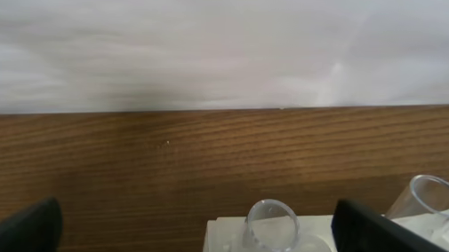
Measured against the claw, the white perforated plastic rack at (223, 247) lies right.
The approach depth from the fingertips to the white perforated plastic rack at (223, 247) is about 1.7 centimetres.
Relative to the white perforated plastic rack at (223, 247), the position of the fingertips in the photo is higher.
